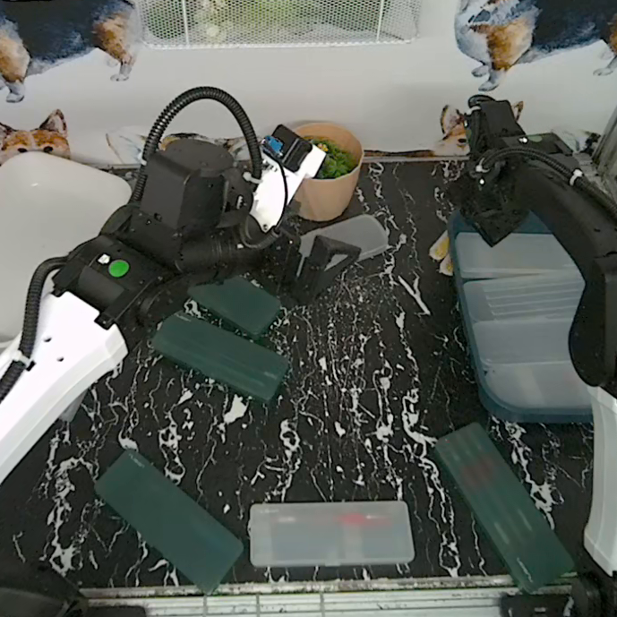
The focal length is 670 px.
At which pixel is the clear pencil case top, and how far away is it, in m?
(365, 234), 1.136 m
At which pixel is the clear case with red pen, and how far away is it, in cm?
(361, 533), 82.4 cm
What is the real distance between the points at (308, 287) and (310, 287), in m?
0.002
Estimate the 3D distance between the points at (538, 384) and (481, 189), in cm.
29.6
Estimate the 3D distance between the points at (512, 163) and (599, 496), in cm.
35.6
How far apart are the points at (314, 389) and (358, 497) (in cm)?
15.6
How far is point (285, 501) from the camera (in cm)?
85.6
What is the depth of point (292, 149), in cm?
58.8
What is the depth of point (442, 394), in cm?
95.1
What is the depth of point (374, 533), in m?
0.816
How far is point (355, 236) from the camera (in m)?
1.131
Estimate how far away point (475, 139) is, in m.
0.843
